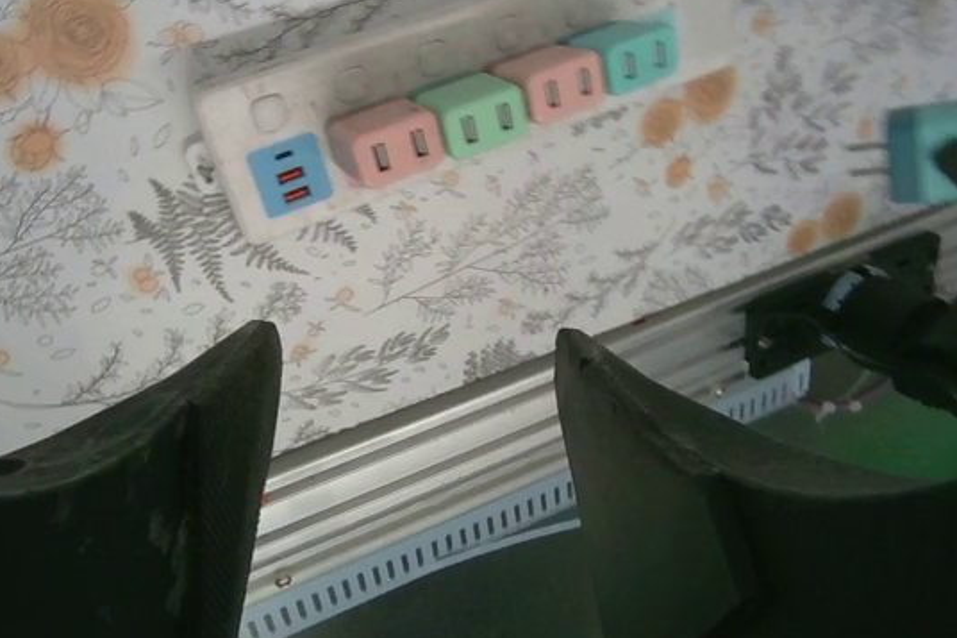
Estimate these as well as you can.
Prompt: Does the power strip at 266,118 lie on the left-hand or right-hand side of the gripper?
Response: That's left.

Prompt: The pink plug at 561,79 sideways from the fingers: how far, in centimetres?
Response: 6.5 cm right or so.

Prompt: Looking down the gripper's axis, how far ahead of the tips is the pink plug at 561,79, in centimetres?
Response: It's 18.2 cm.

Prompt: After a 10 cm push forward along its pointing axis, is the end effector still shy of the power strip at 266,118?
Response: Yes.

